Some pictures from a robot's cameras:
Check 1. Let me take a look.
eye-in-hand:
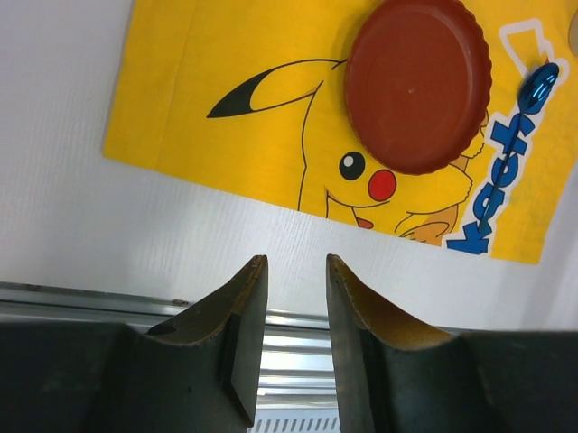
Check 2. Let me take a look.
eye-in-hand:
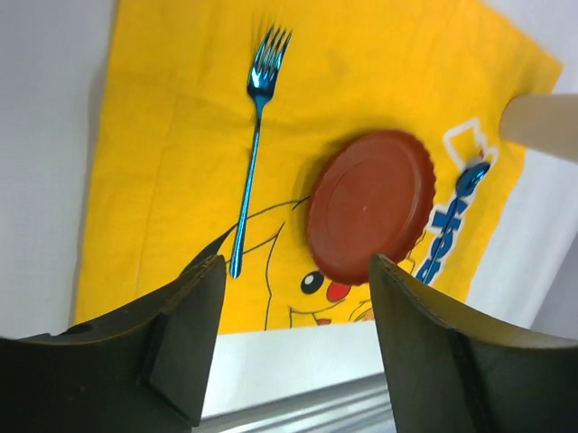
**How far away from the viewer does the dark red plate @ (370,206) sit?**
approximately 39 centimetres

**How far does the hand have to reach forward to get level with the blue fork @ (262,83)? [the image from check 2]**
approximately 18 centimetres

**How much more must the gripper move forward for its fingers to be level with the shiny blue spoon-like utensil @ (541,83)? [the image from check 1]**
approximately 30 centimetres

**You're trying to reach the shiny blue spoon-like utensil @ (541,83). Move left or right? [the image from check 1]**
right

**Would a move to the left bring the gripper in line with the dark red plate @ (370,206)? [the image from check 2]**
no

